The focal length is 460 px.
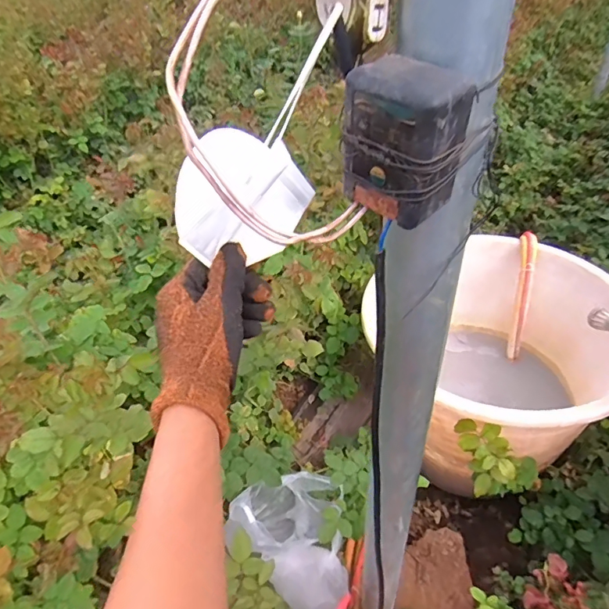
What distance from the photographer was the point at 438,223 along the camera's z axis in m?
0.368

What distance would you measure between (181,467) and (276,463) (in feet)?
3.314

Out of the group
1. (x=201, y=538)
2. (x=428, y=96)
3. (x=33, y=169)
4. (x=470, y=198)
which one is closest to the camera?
(x=428, y=96)

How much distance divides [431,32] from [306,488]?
1.081 metres

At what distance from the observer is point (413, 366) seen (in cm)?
49.8

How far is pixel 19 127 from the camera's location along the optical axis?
7.283 ft

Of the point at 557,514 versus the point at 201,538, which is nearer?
the point at 201,538

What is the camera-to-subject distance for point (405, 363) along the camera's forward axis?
488mm

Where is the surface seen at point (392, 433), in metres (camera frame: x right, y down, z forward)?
(0.111, 0.162, 0.573)

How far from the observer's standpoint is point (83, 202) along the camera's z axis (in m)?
2.548

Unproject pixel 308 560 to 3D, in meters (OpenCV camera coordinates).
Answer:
(0.010, 0.594, 1.065)

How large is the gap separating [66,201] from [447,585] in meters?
2.468

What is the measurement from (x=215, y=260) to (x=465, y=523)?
144.9 cm

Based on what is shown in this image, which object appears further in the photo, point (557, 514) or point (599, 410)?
point (557, 514)

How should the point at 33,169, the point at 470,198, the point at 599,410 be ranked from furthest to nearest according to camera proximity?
1. the point at 33,169
2. the point at 599,410
3. the point at 470,198

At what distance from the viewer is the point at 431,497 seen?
153.8 centimetres

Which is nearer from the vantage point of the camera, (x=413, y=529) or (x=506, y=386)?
(x=413, y=529)

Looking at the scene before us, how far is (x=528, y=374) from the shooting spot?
161.6cm

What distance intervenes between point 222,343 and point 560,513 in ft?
3.958

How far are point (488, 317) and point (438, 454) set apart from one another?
639 mm

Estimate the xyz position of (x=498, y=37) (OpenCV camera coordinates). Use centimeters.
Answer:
(12.0, -16.5, 27.9)

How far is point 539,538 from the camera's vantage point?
1.171 m

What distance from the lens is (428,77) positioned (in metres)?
0.263
